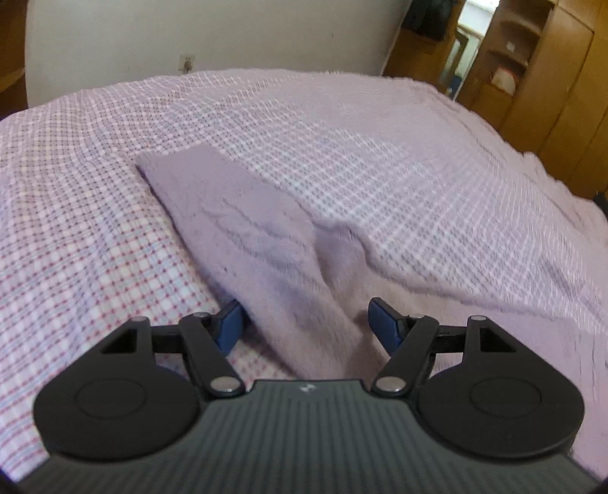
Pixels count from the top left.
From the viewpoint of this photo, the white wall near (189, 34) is 106 cm away.
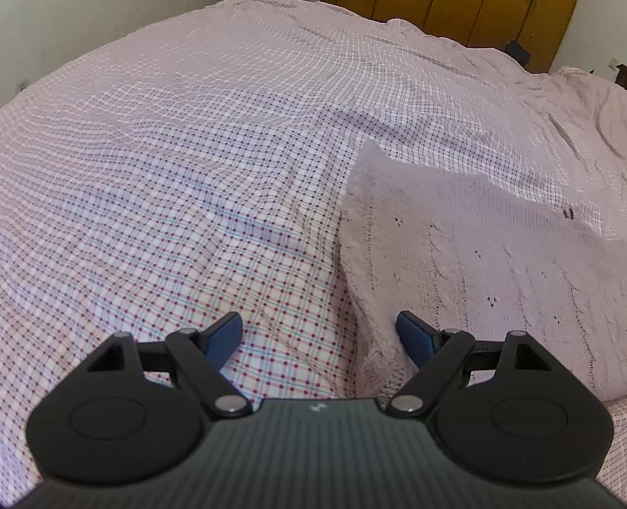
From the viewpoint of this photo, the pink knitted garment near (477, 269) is 20 cm away.
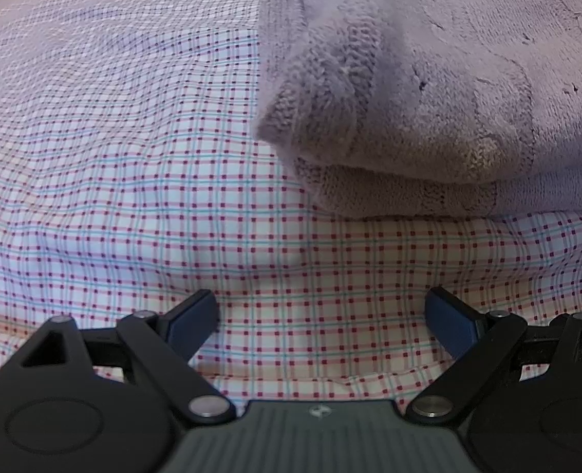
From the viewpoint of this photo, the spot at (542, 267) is 15 cm away.
